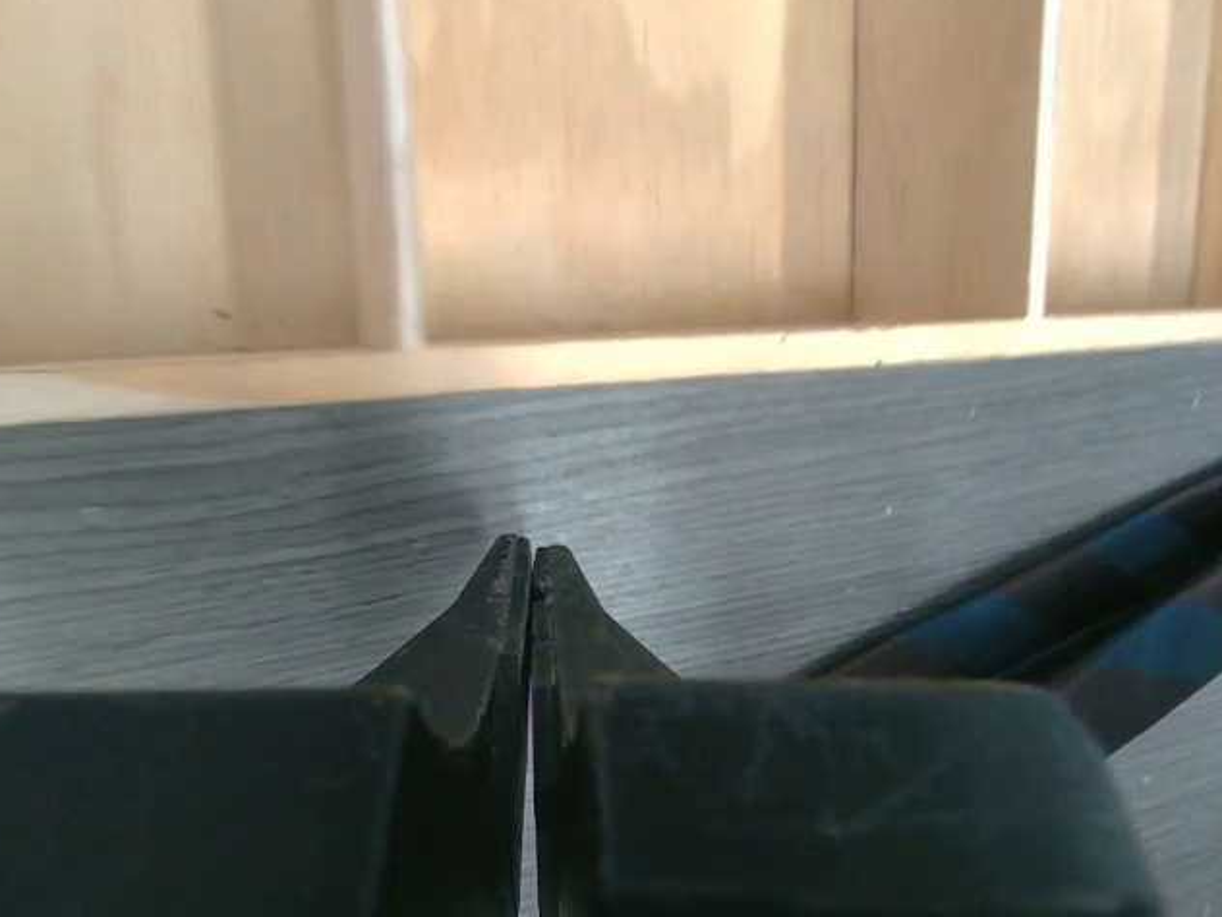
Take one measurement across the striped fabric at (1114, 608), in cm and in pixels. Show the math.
Actual size ≈ 5.4 cm
Endpoints: (1077, 533), (1165, 712)
Size in the image = √((1165 - 1077)² + (712 - 533)²) = 199 px
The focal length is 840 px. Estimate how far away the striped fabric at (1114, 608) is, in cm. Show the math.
Depth = focal length × actual size / size in the image = 840 × 5.4 / 199 = 22.8 cm
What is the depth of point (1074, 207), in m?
0.201
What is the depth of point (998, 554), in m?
0.213
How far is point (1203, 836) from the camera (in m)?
0.255
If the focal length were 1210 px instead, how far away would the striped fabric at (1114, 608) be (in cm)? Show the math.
Depth = focal length × actual size / size in the image = 1210 × 5.4 / 199 = 32.8 cm
